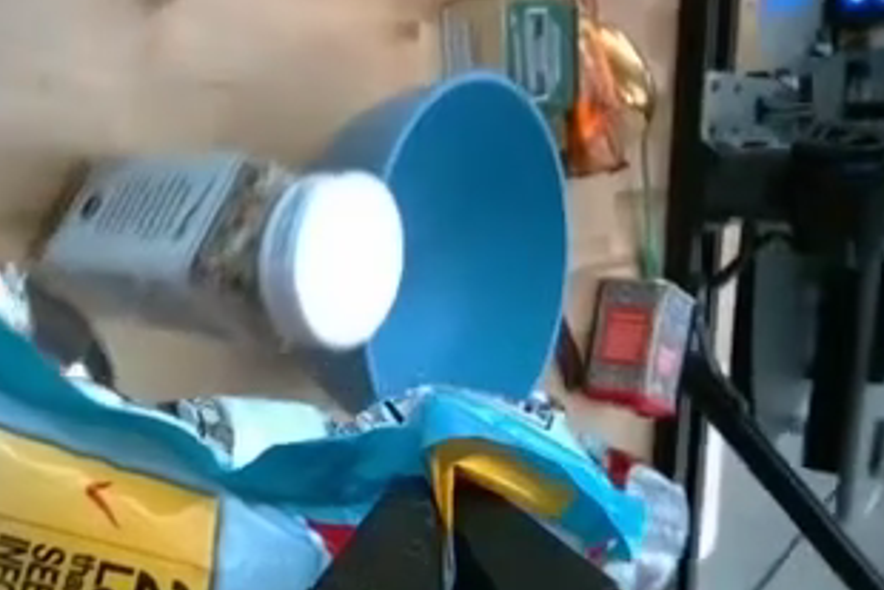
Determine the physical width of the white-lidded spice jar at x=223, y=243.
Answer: Around 4.8 centimeters across.
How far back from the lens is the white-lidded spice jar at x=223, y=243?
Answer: It's about 23.7 centimeters away.
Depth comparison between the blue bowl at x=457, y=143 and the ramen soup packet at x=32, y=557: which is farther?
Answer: The blue bowl is further away.
